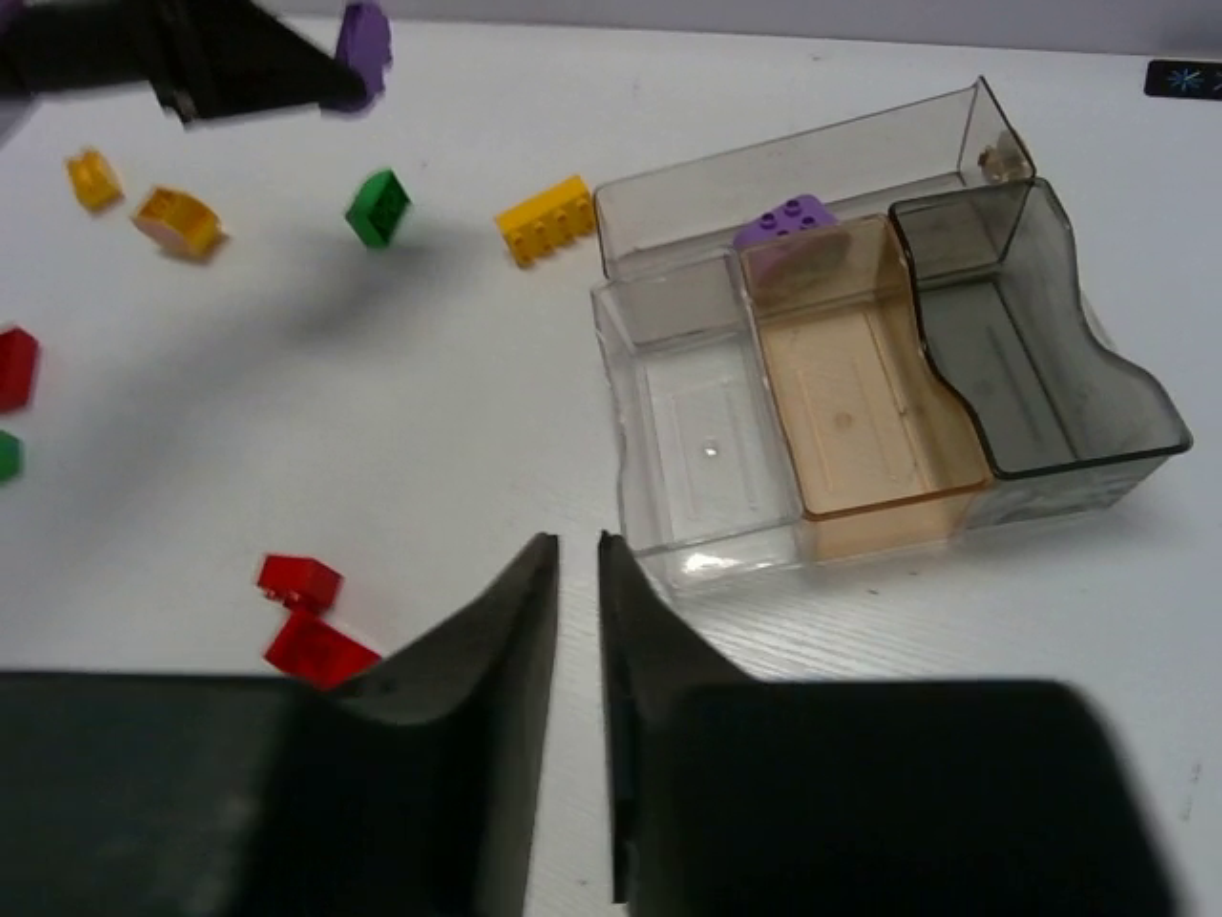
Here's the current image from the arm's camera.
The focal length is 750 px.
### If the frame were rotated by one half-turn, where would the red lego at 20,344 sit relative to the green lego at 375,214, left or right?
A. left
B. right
B

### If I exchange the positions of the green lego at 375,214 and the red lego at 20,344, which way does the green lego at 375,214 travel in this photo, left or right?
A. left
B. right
A

